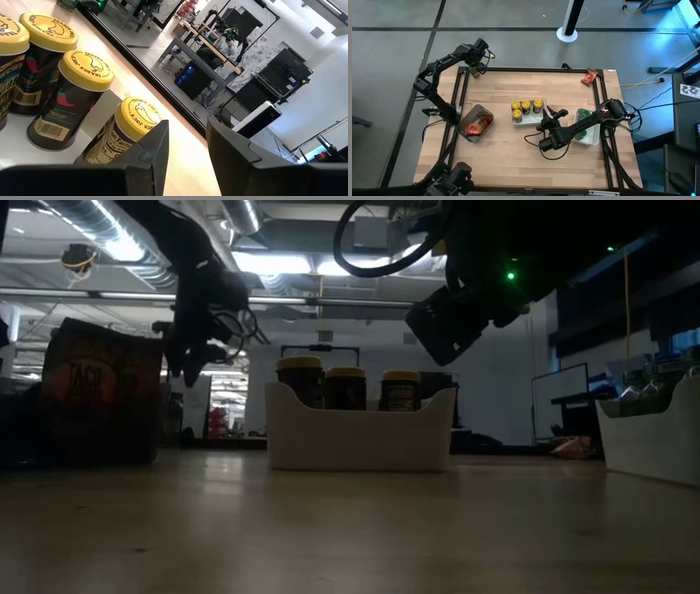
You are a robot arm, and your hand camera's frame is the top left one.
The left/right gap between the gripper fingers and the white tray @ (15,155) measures 16.7 cm to the left.
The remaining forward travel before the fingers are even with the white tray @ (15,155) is 4.7 cm.
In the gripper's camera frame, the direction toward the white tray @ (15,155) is down.
